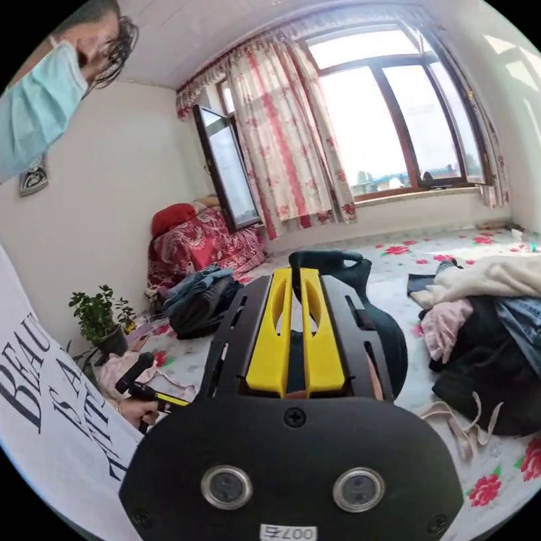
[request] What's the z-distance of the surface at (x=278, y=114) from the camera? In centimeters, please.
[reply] The camera is 175.8cm from the surface at (x=278, y=114).
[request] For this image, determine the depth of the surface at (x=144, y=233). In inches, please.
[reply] Roughly 73.7in.
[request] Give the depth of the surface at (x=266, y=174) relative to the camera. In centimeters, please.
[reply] Estimated at 215.6cm.
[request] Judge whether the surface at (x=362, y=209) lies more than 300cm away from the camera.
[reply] no
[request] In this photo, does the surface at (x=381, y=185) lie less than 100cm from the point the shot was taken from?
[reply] no
